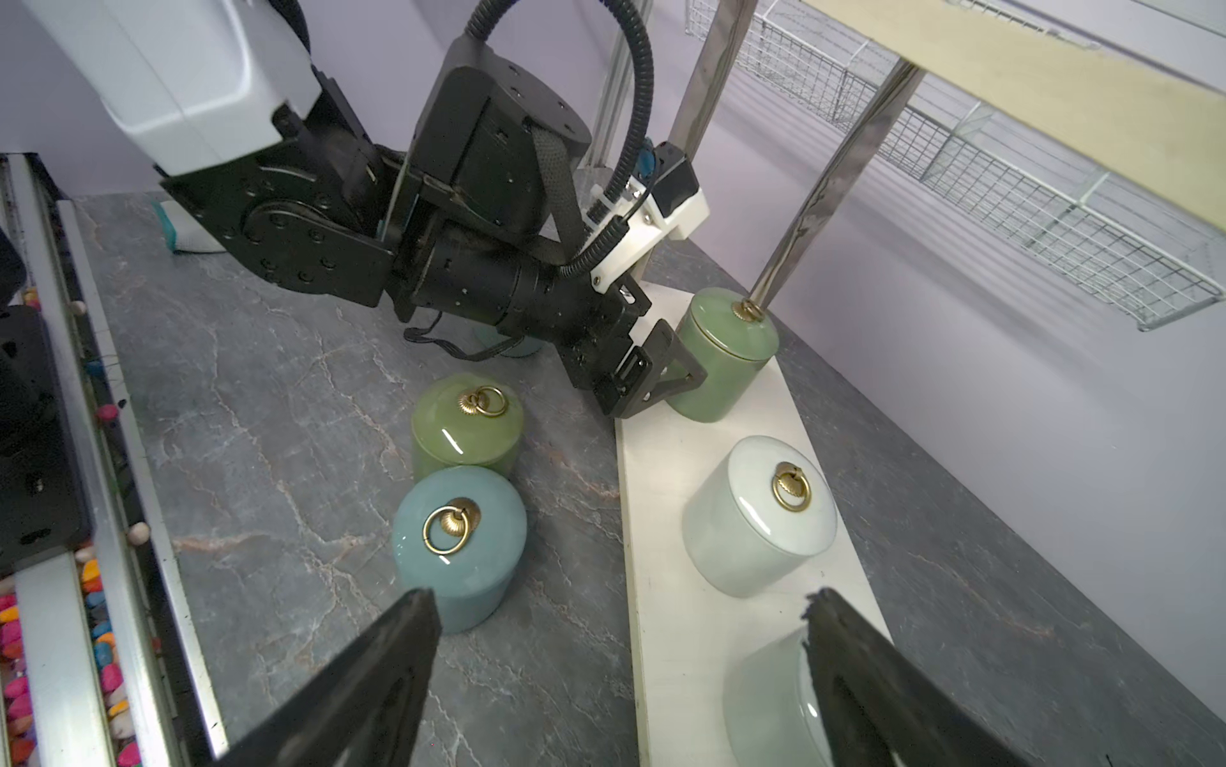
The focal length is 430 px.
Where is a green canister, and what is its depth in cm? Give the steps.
Position in the image: (466, 413)
Opposite edges: (412, 429), (523, 421)
Apparent size = √((523 − 412)² + (429 − 421)²) = 111 px
Actual size ≈ 7.4 cm
Distance = focal length × actual size / apparent size = 430 × 7.4 / 111 = 28.7 cm
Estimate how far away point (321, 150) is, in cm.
18.2
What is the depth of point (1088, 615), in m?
0.50
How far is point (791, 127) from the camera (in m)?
0.60
